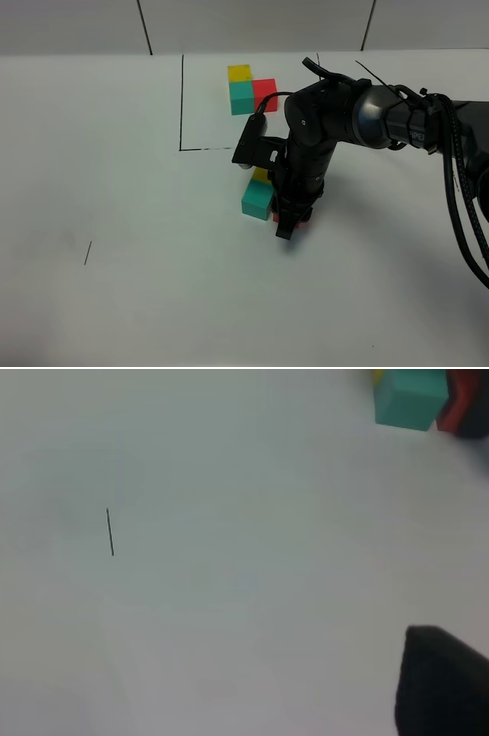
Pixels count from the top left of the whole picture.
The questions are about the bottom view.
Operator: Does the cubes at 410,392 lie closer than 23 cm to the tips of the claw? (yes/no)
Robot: No
